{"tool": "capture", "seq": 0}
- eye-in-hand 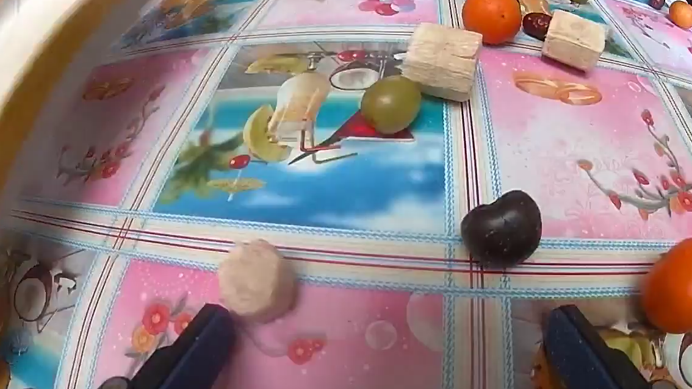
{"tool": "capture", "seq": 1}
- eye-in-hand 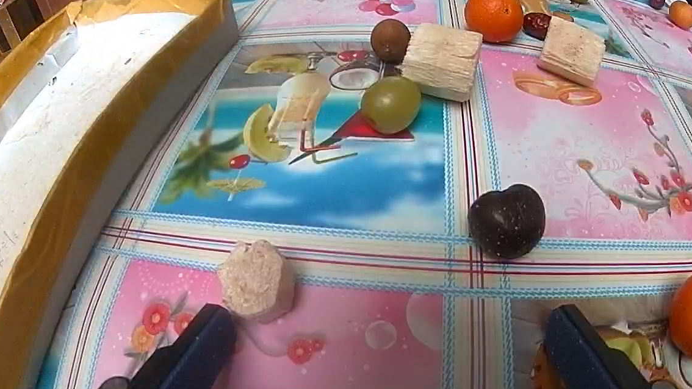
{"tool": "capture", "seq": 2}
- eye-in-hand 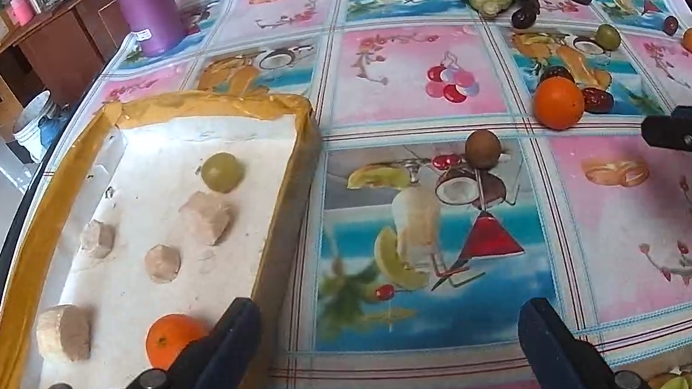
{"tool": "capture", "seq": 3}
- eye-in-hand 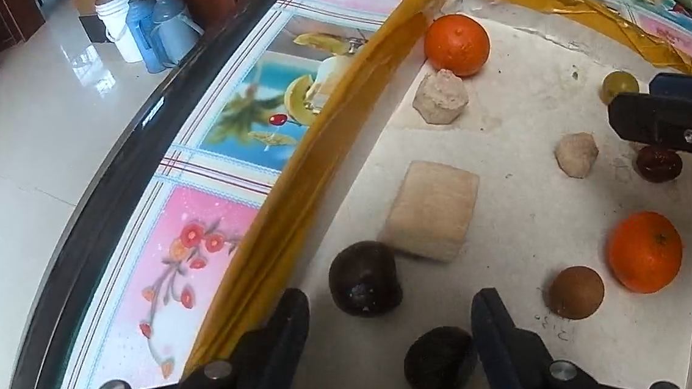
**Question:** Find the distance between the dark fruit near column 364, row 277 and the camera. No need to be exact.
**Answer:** 12 cm

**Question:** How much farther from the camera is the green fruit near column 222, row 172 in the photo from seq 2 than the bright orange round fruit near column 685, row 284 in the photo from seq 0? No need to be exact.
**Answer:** 12 cm

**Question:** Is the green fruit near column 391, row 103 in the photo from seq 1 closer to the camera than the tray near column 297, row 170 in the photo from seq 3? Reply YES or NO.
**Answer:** NO

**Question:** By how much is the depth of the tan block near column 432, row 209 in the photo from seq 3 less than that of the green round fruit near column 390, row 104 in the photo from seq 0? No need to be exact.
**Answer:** 2 cm

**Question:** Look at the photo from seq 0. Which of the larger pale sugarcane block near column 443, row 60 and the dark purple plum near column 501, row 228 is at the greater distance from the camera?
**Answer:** The larger pale sugarcane block

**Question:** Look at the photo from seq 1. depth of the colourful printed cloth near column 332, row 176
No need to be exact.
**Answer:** 15 cm

